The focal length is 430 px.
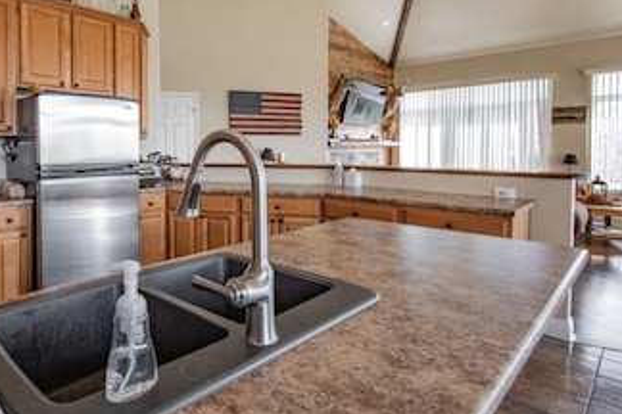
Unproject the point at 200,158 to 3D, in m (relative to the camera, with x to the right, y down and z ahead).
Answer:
(-0.24, -0.10, 0.87)

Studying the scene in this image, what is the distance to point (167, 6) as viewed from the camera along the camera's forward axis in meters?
5.03

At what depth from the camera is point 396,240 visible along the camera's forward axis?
5.72 ft

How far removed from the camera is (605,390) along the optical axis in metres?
2.74

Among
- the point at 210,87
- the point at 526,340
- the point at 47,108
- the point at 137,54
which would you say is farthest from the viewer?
the point at 210,87

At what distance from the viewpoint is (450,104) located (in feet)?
28.6

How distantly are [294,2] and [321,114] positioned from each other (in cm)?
158

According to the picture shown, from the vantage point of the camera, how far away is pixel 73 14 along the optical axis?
9.50 feet

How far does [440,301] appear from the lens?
3.73ft

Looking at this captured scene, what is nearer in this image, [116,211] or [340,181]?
[116,211]

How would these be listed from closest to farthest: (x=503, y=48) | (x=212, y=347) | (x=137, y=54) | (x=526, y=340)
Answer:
(x=212, y=347), (x=526, y=340), (x=137, y=54), (x=503, y=48)

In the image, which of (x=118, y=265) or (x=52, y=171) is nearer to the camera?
(x=118, y=265)

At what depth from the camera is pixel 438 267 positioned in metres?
1.42

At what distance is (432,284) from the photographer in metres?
1.26

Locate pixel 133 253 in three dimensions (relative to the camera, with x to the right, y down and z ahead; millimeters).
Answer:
(-1351, 357, 3058)

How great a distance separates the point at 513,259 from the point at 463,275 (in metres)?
0.29

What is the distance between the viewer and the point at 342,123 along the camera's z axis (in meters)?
7.53

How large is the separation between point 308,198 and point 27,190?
2.08m

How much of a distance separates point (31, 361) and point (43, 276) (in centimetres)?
213

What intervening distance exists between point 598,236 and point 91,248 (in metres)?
6.30

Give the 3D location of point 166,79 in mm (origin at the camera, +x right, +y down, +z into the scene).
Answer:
(-1898, -1657, 5170)

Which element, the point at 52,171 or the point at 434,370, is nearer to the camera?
the point at 434,370

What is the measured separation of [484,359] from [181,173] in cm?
340
